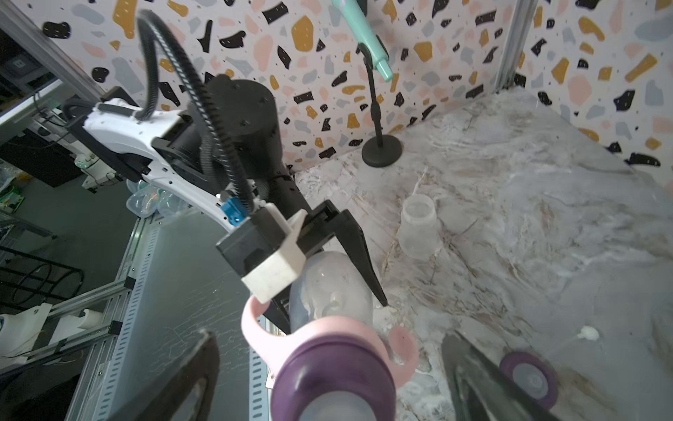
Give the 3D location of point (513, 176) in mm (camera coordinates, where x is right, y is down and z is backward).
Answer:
(416, -70, -538)

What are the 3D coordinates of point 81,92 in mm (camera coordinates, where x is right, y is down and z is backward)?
(-543, -235, -510)

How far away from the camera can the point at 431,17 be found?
0.580 m

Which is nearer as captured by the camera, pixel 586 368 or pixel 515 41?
pixel 586 368

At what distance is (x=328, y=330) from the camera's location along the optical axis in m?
0.125

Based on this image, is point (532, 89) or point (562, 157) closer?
point (562, 157)

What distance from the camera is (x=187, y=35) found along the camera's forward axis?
1.670 feet

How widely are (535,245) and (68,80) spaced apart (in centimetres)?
99.1

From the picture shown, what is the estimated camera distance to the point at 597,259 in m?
0.410

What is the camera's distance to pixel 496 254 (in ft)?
1.510

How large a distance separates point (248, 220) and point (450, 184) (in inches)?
21.97

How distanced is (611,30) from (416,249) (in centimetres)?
54.8

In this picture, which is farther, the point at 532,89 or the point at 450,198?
the point at 532,89

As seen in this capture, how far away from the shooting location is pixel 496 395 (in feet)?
0.214

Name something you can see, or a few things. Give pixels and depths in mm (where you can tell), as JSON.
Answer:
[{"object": "pink collar", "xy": [327, 327], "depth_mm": 127}, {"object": "purple teat ring", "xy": [332, 368]}]

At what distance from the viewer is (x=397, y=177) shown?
2.065 ft

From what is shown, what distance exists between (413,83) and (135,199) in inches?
37.76

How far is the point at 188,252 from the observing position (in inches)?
27.30
